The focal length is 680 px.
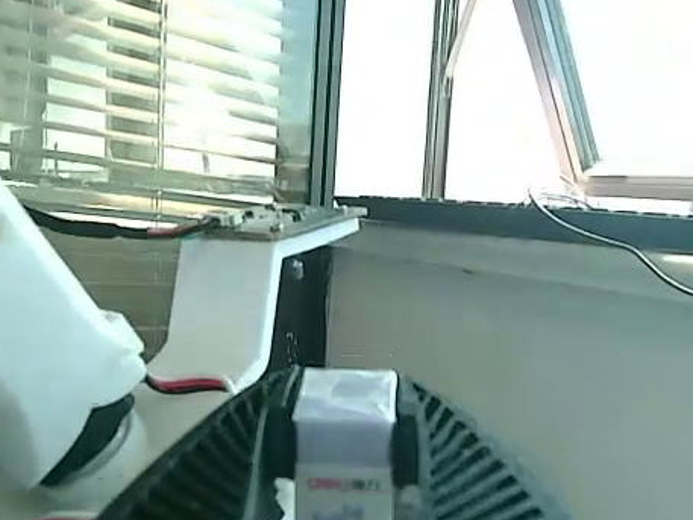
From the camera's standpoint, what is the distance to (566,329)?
1.739 feet

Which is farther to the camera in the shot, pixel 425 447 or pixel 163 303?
pixel 163 303

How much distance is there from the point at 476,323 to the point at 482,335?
13mm

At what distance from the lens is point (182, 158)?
0.703 metres

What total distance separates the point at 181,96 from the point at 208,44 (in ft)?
0.201

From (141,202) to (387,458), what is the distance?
0.611 metres

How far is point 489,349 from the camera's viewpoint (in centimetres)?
59.5

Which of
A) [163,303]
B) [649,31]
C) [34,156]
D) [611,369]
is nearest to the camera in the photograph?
[611,369]

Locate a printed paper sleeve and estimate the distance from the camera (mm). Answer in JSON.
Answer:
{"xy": [343, 479], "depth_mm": 116}

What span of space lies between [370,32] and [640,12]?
0.353m

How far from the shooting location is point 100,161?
25.85 inches

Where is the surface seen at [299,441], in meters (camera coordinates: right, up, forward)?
(-0.008, -0.030, 0.115)

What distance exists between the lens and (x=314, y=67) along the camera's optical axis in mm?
769

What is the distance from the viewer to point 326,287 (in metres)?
0.783

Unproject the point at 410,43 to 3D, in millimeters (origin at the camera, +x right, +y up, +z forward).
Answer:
(79, 268, 840)

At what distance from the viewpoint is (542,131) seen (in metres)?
1.012

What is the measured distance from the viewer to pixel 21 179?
2.028 ft

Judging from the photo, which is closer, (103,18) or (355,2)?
(103,18)
